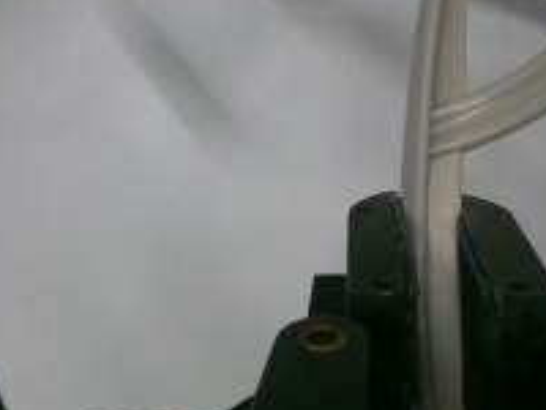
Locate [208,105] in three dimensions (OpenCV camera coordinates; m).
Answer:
(-0.017, -0.028, 0.171)

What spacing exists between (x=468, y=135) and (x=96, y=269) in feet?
0.352

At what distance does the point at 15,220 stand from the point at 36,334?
3.5 centimetres

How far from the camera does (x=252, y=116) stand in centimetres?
16.4

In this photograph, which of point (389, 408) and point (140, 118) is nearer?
point (389, 408)

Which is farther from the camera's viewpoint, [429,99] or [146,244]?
[146,244]

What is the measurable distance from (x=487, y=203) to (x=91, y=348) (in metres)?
0.105

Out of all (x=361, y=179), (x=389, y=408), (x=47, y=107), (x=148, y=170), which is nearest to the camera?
(x=389, y=408)

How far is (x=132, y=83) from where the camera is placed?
0.600 feet

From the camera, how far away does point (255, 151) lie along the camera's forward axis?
159 millimetres

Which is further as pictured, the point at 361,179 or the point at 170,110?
the point at 170,110

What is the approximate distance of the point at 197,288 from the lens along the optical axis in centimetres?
15.0

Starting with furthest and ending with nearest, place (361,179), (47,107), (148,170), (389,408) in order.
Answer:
(47,107) → (148,170) → (361,179) → (389,408)

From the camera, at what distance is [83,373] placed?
0.152m

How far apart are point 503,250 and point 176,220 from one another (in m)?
0.098

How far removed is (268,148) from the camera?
0.158 metres

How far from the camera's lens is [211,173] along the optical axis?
161mm

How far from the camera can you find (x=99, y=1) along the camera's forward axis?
7.91 inches

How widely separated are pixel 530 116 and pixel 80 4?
0.161 metres

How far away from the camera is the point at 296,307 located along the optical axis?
139 mm

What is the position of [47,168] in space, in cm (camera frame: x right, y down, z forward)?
(-6.2, -1.0, 18.1)

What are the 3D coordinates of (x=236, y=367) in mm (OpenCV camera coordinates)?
(-8, 37, 139)
